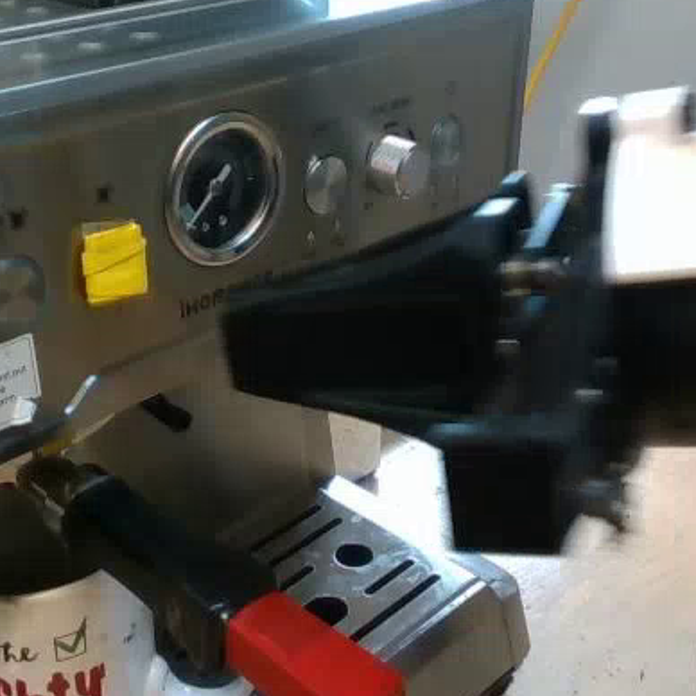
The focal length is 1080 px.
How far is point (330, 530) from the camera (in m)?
0.540
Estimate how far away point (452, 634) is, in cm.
48.3
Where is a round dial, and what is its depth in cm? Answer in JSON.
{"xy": [226, 183], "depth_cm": 32.1}
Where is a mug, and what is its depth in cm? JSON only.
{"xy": [54, 678], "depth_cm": 37.8}
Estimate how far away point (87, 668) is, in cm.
38.2
